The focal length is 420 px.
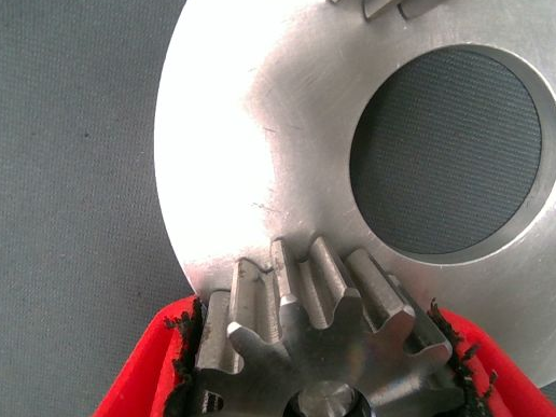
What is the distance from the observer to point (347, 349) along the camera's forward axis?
7.0cm

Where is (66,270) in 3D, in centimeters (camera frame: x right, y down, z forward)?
(-5.5, 1.6, 10.7)

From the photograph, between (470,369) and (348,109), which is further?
(348,109)

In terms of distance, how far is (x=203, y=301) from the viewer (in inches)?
4.09

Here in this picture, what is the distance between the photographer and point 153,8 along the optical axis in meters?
0.094

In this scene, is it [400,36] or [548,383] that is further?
[548,383]

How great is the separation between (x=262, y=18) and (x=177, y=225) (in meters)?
0.050

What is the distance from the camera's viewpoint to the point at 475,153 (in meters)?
0.106

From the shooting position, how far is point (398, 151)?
10.5 centimetres

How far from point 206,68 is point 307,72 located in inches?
0.87

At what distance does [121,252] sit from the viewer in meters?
0.107

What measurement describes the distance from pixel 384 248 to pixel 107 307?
74 millimetres

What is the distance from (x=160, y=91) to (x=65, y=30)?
1.04 inches

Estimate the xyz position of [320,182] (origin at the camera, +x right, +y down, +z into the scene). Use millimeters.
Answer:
(10, -6, 98)

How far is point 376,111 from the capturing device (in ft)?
0.333

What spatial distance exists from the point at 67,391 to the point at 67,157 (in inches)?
2.61

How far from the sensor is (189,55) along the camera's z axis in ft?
0.299

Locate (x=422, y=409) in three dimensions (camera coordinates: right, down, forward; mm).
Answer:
(26, 36, 74)

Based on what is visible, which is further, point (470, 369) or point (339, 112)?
point (339, 112)

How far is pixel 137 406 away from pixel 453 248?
3.34 inches

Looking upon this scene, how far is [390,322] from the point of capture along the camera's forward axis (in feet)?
0.226
